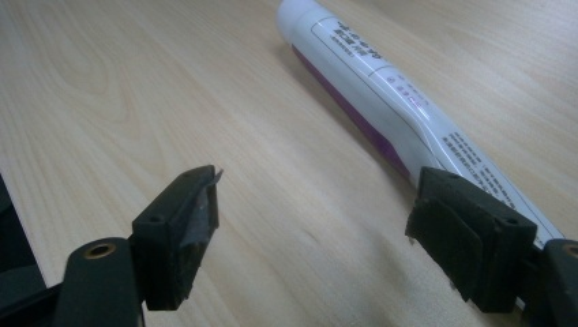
### Camera-to-point at (492, 111) range?
approximately 16.0 centimetres

### What is the distance between the camera and the point at (82, 135)?
approximately 16.3 centimetres

### Find the depth of the point at (331, 34).
approximately 15.0 centimetres

### Determine the distance from the point at (195, 294) to the point at (82, 135).
approximately 11.1 centimetres

### Need depth of the point at (301, 66) from the camera.
approximately 18.3 centimetres

### Tell me whether the point at (195, 294) is closer to the camera than the point at (151, 38).
yes

### Where along the depth axis is the point at (217, 149), counting from the camera?
approximately 15.5 centimetres

